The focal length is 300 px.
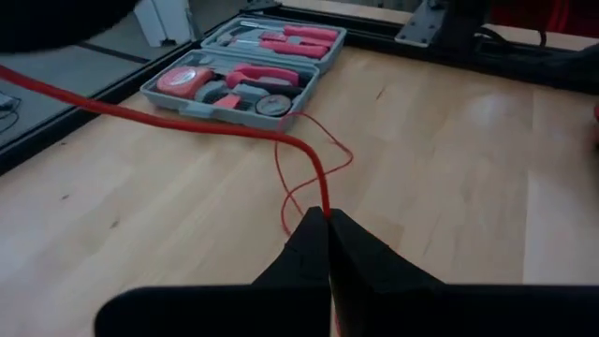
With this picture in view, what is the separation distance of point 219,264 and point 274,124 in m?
0.16

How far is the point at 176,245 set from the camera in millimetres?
248

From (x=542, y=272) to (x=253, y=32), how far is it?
485 millimetres

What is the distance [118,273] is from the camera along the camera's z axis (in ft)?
0.76

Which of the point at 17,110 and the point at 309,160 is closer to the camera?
the point at 309,160

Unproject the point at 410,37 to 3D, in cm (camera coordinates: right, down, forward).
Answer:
(16.2, -19.8, 44.9)

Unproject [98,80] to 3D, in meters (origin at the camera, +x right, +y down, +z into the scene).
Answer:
(-1.379, -0.620, 2.042)

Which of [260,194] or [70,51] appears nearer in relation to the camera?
[260,194]

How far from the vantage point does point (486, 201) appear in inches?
10.48

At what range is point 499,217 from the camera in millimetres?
254

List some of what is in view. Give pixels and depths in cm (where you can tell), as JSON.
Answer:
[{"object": "tool case", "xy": [245, 69], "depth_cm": 40.3}, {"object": "cords", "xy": [314, 154]}]

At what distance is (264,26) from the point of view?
0.51 m

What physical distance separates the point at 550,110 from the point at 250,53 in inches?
15.31

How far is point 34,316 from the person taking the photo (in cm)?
21.3

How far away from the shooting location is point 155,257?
0.24m

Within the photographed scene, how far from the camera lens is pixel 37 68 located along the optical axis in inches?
86.34

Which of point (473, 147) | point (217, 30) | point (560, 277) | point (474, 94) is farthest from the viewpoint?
point (217, 30)

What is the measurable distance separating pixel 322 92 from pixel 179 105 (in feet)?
0.59
